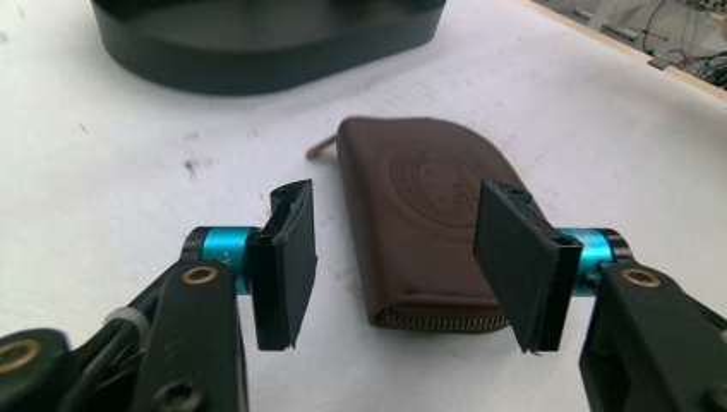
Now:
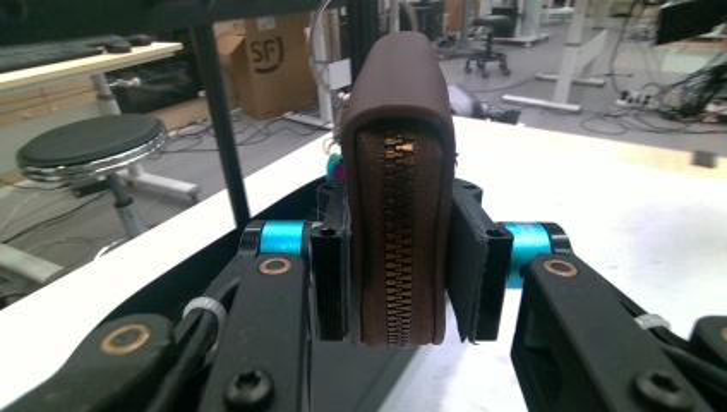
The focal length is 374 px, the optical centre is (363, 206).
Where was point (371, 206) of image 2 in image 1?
moved
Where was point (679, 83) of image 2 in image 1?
[704, 58]
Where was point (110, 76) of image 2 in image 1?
out of view
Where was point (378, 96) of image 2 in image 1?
moved
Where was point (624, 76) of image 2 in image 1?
[659, 38]
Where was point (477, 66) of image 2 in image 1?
out of view
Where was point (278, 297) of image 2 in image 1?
on the gripper
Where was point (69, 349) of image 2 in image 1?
out of view
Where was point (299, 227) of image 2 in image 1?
on the gripper
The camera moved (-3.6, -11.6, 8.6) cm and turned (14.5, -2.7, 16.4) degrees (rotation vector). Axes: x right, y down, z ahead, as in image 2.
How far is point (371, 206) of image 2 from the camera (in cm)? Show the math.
Same point in image 1: it moved, so can't triangulate
Depth by eye ≈ 8.1 cm
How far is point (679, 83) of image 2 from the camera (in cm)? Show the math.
Same point in image 1: (704, 58)
Lens distortion: small
With the camera's turn undone = (704, 58) rotated by (-14.5, 2.7, -16.4) degrees = (662, 69)
Parallax in x = 662 - 679 = -17 px
Pixels from centre = 662 - 363 = 299 px
Depth = (focal length · move right - pixels from centre · move ahead) / parallax = (374 · (-3.6) - 299 · 8.6) / (-17) = (-1346.4 - 2571.4) / (-17) = -3917.8 / (-17) = 230.5 cm
